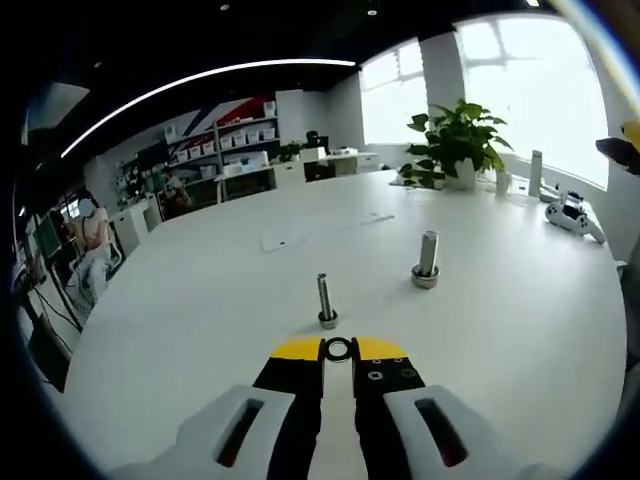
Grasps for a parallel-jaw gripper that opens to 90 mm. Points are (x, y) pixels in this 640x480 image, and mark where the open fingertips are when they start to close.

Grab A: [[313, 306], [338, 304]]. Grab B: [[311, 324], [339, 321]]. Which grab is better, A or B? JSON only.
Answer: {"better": "A", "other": "misses"}

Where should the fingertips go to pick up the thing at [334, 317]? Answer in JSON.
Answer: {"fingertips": [[310, 305], [342, 300]]}

